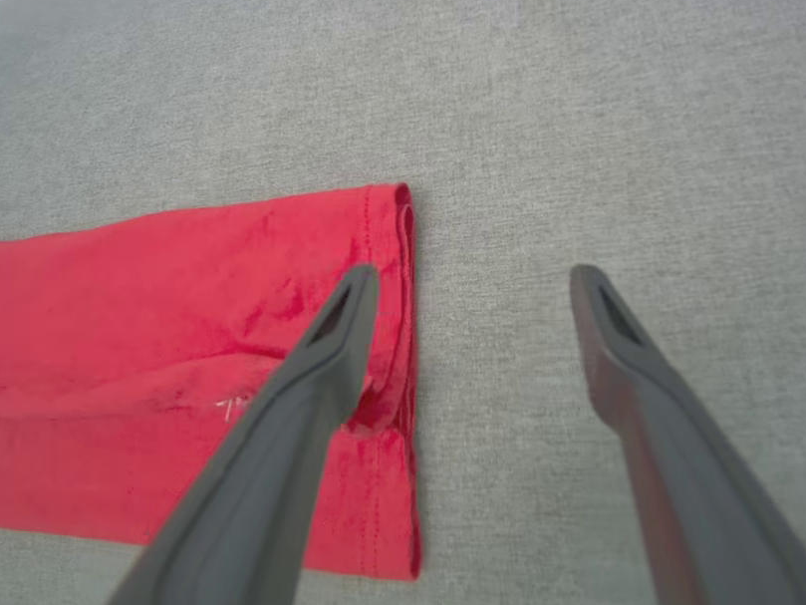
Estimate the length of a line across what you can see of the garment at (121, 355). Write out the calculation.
Physical size ≈ 14.2 cm
Edge pixels: (119, 223), (125, 541)
Apparent size = √((125 − 119)² + (541 − 223)²) = 318 px
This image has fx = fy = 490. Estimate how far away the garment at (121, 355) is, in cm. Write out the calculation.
Distance = focal length × physical size / apparent size = 490 × 14.2 / 318 = 21.9 cm
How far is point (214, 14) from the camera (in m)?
0.300
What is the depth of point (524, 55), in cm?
22.3
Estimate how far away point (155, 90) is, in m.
0.284
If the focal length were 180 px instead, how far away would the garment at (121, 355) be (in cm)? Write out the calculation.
Distance = focal length × physical size / apparent size = 180 × 14.2 / 318 = 8.0 cm
